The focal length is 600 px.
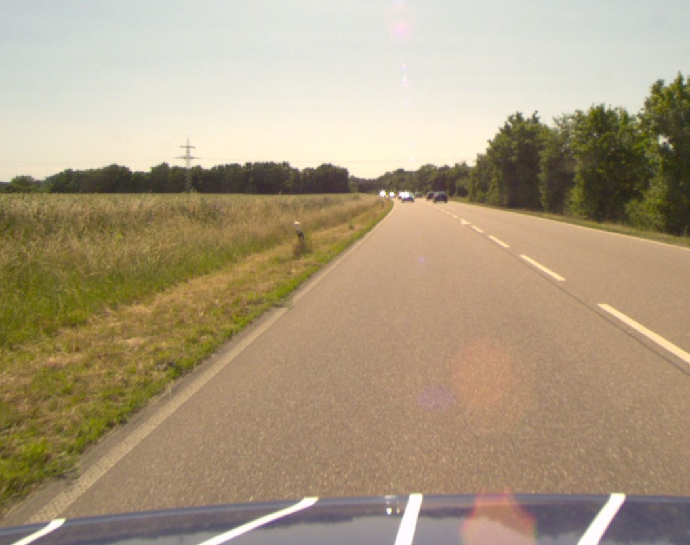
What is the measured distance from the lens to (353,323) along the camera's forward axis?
7.87 meters

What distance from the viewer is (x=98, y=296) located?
30.8 ft

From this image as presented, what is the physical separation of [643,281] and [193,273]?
833cm

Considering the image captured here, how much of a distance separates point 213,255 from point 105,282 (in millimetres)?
4453

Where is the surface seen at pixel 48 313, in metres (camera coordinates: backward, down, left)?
(-7.90, 0.45, 3.52)

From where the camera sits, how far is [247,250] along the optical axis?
50.6 feet

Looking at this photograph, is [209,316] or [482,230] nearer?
[209,316]

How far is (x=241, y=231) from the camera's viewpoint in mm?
16963

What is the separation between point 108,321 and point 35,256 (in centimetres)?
201

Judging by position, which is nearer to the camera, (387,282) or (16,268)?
(16,268)

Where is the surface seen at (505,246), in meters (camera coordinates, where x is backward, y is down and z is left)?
(-16.52, -0.74, -4.63)

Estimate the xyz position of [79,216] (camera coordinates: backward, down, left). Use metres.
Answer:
(-13.37, -1.26, 5.50)

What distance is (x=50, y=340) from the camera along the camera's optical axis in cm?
746

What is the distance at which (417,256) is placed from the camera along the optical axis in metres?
15.1

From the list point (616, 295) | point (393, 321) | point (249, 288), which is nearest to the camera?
point (393, 321)

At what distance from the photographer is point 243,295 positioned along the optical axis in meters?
10.3

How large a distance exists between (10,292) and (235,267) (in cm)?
626

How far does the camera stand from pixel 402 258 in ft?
48.5

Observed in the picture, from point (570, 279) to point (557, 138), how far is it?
27.9 meters

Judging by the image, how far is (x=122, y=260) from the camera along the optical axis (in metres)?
10.6

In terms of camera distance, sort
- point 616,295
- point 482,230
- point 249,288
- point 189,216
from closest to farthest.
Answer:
point 616,295 → point 249,288 → point 189,216 → point 482,230

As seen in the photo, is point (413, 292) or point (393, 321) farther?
point (413, 292)

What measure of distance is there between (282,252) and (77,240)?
5.90 meters
